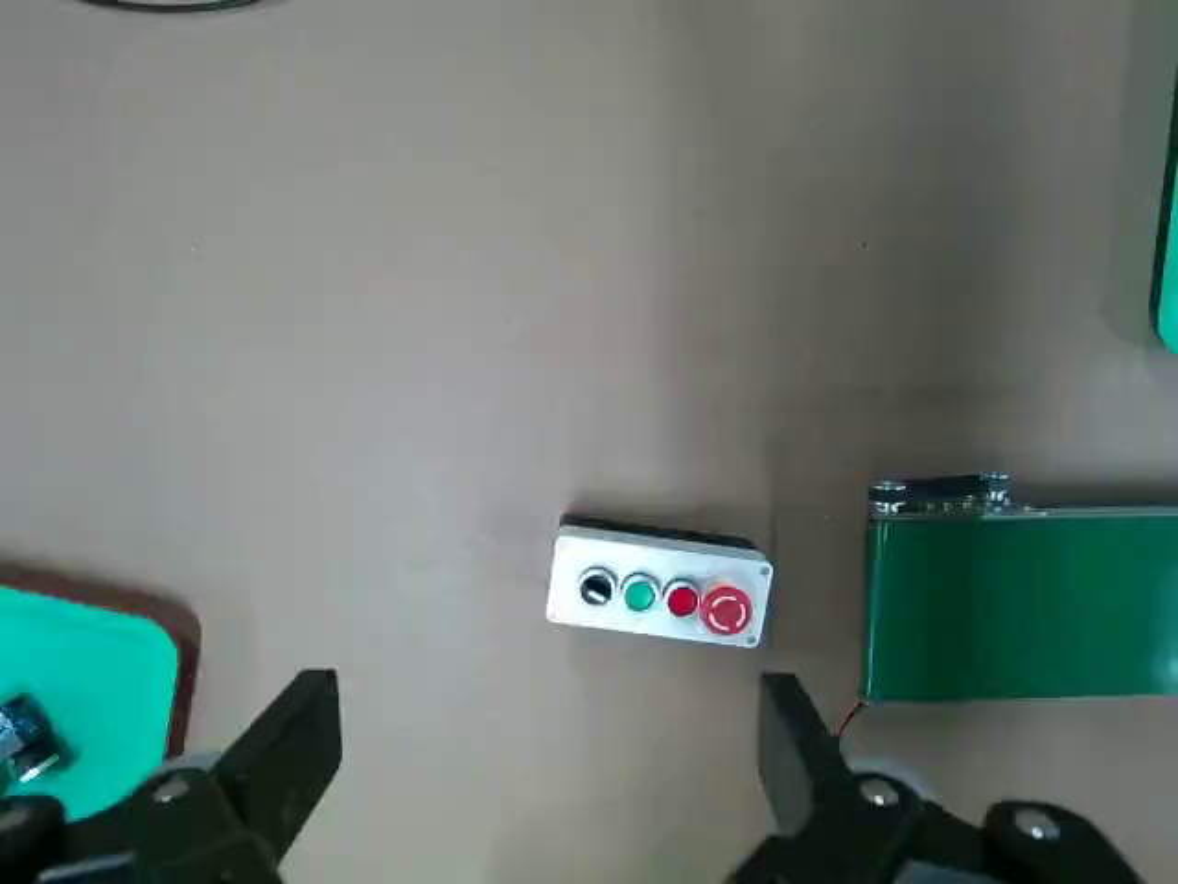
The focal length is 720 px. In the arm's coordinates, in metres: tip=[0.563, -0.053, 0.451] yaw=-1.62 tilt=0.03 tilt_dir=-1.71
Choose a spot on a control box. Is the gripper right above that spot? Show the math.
Control box: pixel (658, 595)
Spot straight below the gripper: (575, 442)
Offset right in the image: about 0.063 m
Offset up in the image: about -0.110 m
Image right, in the arm's axes = (cos(yaw), sin(yaw)) = (cos(-1.62), sin(-1.62)) = (-0.049, -0.999)
Image up, in the arm's axes = (-sin(yaw), cos(yaw)) = (0.999, -0.049)
Move = offset right * image right + offset up * image up = 0.063 * (-0.049, -0.999) + (-0.110) * (0.999, -0.049) = (-0.113, -0.058) m
Goal = tip + move = (0.563, -0.053) + (-0.113, -0.058) = (0.450, -0.111) m
Distance to move = sqrt((-0.113)^2 + (-0.058)^2) = 0.127 m
Lined up (within 0.02 m)? 0.127 >= 0.02, so no
